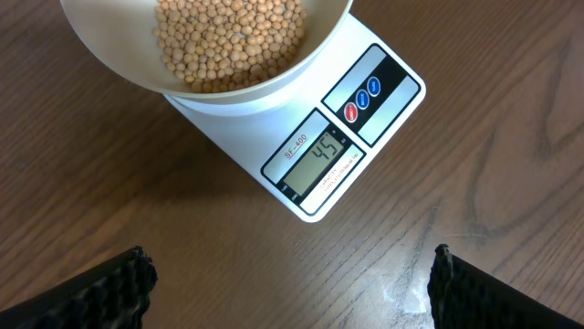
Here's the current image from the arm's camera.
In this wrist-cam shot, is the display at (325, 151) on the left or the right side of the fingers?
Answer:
right
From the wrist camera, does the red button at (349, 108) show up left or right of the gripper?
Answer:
I'm going with right.
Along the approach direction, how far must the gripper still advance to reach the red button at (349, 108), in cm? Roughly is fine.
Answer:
17 centimetres.
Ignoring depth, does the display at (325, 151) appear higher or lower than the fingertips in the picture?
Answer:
The display at (325, 151) is higher in the picture.
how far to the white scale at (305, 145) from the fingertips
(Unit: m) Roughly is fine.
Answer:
0.15 metres.
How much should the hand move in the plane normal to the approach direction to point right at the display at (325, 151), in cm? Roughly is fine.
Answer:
You'd move 2 centimetres to the right and 2 centimetres down.
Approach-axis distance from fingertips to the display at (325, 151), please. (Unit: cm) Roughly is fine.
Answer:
The display at (325, 151): 15 centimetres.
